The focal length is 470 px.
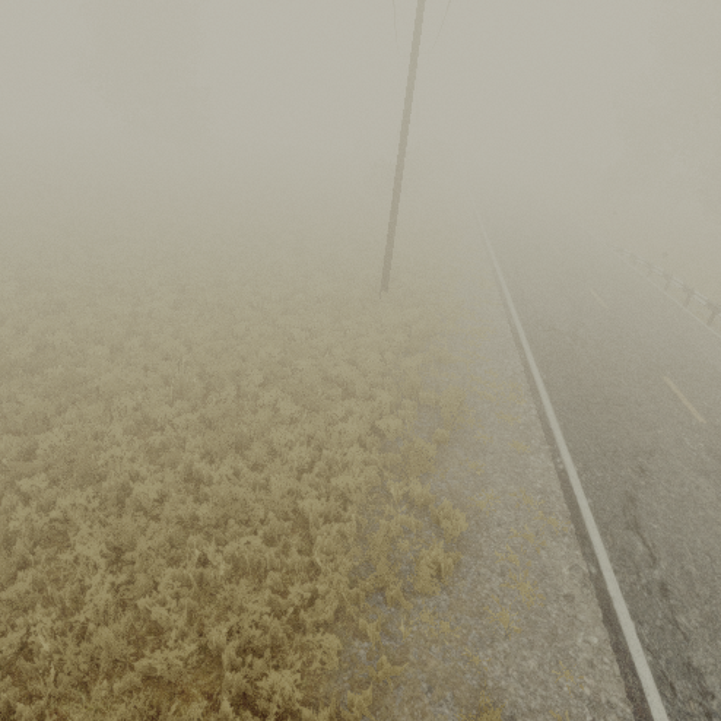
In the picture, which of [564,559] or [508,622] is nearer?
[508,622]

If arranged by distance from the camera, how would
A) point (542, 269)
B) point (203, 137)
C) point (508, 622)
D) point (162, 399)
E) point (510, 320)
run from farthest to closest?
point (203, 137) → point (542, 269) → point (510, 320) → point (162, 399) → point (508, 622)

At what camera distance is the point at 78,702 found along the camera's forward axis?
560cm

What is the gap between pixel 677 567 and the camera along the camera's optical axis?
8057 millimetres

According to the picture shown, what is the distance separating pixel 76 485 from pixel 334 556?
4.73m

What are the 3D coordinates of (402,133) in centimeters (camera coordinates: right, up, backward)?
(131, 738, -1475)

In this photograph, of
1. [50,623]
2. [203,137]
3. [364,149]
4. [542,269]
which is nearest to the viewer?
[50,623]

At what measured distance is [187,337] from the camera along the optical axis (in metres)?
13.0

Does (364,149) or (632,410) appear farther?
(364,149)

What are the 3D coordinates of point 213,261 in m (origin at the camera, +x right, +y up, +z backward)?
(-5.71, 3.85, -17.52)

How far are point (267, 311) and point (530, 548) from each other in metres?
10.7

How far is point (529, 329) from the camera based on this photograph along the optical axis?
1602 centimetres

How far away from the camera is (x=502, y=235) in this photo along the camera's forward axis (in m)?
27.9

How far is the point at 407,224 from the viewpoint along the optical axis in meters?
28.4

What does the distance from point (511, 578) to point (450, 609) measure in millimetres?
1227

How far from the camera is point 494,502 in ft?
29.7

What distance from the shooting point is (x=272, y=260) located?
19.9 m

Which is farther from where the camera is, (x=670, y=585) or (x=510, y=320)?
(x=510, y=320)

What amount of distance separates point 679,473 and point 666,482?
1.71ft

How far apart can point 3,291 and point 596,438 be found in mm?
16541

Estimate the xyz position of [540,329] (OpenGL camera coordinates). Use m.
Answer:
(6.01, 1.12, -16.06)

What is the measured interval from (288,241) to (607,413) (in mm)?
14750
